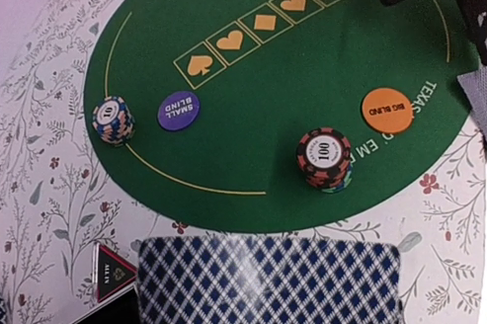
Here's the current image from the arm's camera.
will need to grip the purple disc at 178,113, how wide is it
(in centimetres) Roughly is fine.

approximately 5 centimetres

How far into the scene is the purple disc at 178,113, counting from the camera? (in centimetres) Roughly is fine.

approximately 33 centimetres

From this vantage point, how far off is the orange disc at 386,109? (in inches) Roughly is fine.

approximately 11 inches

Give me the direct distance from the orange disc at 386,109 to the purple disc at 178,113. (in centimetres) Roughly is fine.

approximately 21 centimetres

